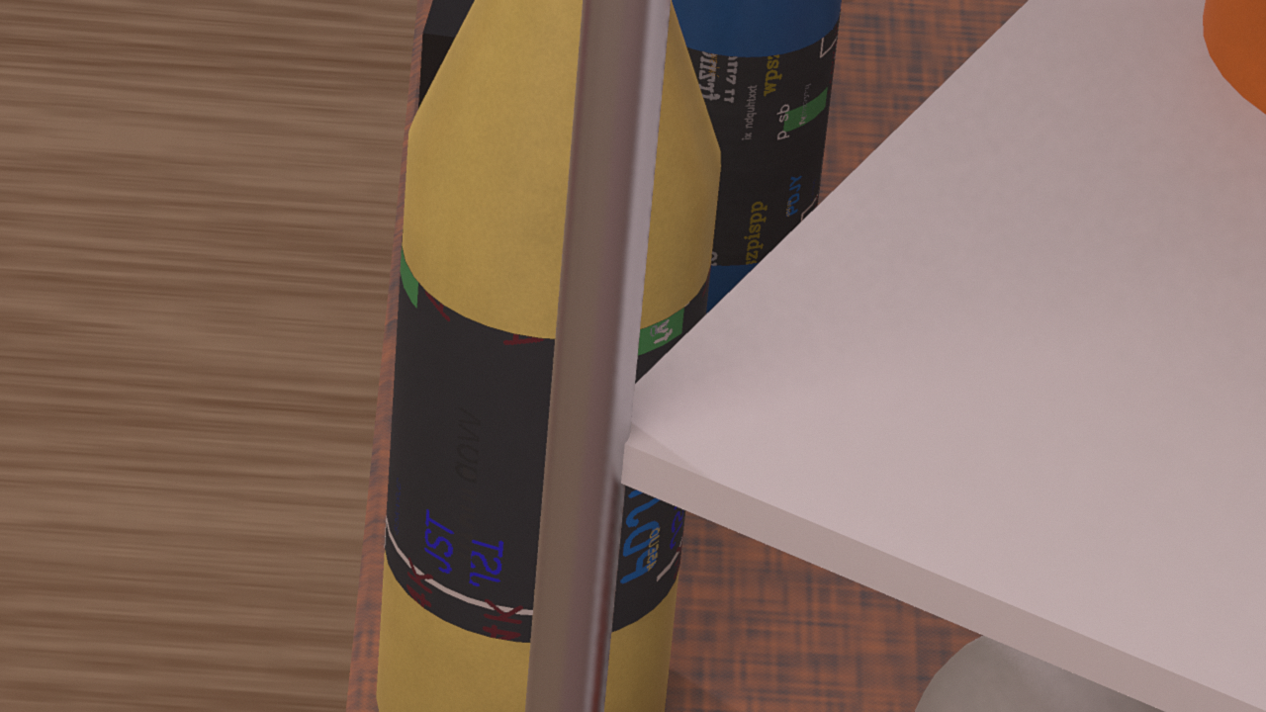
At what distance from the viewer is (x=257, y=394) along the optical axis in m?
2.202

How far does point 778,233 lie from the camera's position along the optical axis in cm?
112.7

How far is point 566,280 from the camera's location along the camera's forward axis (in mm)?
778

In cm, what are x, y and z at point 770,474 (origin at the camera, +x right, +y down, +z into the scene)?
(2.2, 1.9, 79.4)

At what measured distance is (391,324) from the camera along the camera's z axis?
1.125 m

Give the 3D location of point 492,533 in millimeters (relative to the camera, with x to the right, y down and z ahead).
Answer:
(-27, 35, 961)

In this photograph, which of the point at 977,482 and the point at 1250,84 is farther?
the point at 1250,84

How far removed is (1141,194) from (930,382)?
0.234 ft

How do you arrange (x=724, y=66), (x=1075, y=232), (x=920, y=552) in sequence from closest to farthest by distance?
(x=920, y=552)
(x=1075, y=232)
(x=724, y=66)

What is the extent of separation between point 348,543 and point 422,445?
3.827 feet

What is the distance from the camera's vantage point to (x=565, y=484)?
799 mm

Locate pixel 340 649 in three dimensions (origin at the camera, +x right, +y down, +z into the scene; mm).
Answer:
(-122, 123, 2065)

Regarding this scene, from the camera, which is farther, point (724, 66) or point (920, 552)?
point (724, 66)

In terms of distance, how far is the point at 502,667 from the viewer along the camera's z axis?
0.980 metres

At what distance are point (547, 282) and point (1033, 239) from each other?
0.111 meters

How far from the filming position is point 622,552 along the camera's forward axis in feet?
3.176

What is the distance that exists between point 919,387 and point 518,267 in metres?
0.129

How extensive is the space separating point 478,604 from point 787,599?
10.5cm

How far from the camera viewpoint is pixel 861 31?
1.238 meters

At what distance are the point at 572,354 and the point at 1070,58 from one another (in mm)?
156

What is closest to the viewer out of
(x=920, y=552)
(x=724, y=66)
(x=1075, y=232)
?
(x=920, y=552)

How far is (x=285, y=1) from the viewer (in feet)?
8.078
